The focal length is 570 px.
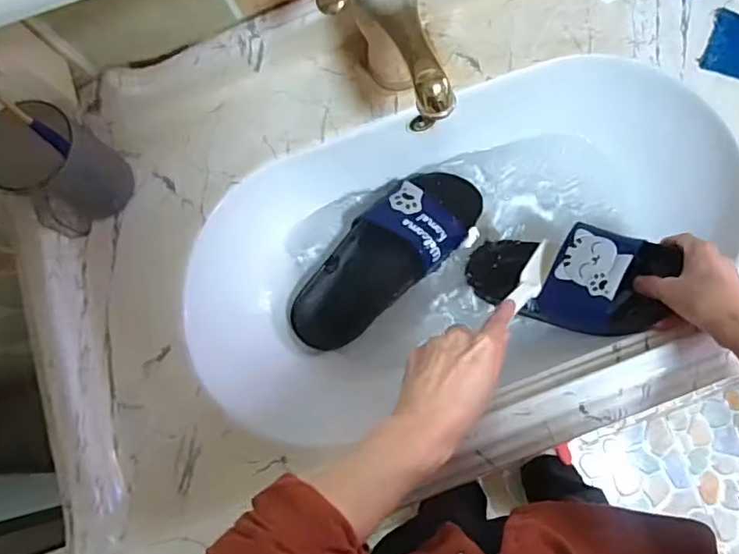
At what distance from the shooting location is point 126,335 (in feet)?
1.944

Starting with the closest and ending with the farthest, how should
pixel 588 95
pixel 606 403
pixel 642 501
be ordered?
pixel 606 403, pixel 588 95, pixel 642 501

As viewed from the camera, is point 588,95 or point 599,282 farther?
point 588,95

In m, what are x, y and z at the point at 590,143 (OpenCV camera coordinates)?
(0.262, -0.158, 0.636)

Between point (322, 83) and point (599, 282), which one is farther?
point (322, 83)

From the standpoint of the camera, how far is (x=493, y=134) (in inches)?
26.60

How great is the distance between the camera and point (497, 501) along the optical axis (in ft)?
4.032

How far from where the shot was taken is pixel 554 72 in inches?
24.13

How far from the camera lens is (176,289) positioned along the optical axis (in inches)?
23.46

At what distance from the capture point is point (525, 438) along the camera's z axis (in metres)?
0.488

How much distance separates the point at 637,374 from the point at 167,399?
0.427 m

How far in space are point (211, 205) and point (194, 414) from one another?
20.1 cm

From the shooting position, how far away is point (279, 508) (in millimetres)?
357

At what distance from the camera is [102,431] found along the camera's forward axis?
56.2 cm

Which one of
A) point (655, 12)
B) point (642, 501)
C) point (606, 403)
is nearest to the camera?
point (606, 403)

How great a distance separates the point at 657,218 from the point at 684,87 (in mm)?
143

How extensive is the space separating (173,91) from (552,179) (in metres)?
0.418

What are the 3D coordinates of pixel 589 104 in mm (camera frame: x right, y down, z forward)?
(253, -198, 613)

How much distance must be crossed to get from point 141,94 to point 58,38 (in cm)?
7.5

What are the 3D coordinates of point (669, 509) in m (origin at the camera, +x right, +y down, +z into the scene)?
(0.659, 0.508, 1.181)

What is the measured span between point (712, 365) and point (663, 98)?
0.930 feet

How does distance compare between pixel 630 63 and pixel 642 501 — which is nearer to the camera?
pixel 630 63

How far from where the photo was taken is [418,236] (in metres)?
0.608
